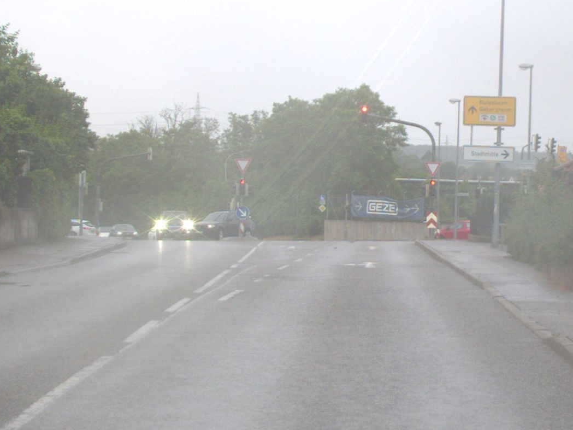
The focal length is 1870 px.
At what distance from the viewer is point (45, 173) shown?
5049 centimetres

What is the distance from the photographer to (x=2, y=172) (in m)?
42.1

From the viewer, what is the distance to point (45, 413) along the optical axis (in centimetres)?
1233

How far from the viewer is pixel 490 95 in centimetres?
5640

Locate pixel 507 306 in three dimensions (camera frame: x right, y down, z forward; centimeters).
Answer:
(278, 114, 2342)

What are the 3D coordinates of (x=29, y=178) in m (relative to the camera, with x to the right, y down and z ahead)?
(-6.04, -0.86, 44.44)

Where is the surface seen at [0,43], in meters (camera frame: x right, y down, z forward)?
(-11.65, -6.95, 76.81)

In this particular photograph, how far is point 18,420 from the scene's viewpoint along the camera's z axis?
11935 millimetres

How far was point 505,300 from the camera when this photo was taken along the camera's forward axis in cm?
2468

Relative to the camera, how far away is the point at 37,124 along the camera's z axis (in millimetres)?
53699

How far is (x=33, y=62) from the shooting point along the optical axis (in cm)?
7621

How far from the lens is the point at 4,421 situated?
38.9ft
